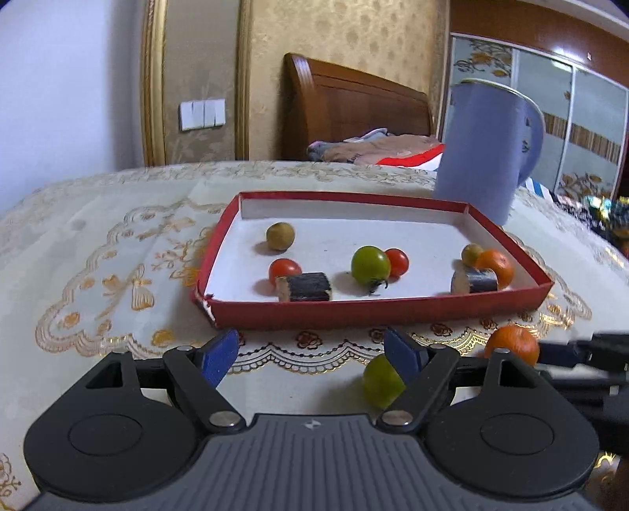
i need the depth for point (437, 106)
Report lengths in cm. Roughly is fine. 256 cm
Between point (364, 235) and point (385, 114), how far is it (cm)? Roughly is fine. 165 cm
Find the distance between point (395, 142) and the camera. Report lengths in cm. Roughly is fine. 144 cm
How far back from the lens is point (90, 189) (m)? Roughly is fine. 0.46 m
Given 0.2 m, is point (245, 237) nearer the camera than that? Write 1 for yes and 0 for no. 0
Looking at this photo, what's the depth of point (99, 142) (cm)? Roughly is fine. 67 cm
